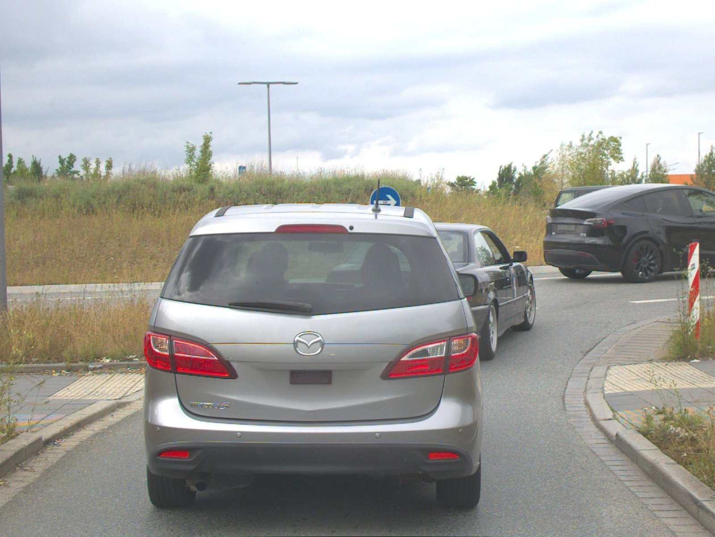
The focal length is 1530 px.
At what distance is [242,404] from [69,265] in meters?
20.8

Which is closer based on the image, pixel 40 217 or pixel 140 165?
pixel 40 217

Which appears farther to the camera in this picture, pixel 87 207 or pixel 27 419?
pixel 87 207

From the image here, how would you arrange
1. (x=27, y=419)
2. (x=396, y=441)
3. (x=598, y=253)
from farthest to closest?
(x=598, y=253) > (x=27, y=419) > (x=396, y=441)

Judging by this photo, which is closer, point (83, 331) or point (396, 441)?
point (396, 441)

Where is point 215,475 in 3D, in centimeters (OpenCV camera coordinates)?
(-67, 98, 729)

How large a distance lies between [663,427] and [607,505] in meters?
1.93

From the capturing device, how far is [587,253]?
2460 cm

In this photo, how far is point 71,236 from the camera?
31151mm

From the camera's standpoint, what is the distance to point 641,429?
10.5 meters

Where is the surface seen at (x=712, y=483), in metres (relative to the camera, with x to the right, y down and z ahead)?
(1.91, 1.15, 8.23)

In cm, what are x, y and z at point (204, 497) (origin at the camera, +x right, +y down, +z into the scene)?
(-73, 109, 733)

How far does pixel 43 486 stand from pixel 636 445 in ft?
12.2

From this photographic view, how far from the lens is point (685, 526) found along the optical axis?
25.3ft

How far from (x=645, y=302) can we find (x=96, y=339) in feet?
29.7

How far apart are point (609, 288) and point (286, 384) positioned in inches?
666

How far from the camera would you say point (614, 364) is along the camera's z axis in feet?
49.1

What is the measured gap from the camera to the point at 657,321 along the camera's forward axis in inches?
736

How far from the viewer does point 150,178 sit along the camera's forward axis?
34409 millimetres

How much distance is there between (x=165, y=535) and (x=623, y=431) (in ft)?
14.0

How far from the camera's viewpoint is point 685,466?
890cm

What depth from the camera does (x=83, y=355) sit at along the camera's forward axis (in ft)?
48.6

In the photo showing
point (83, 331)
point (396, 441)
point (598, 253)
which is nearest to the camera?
point (396, 441)
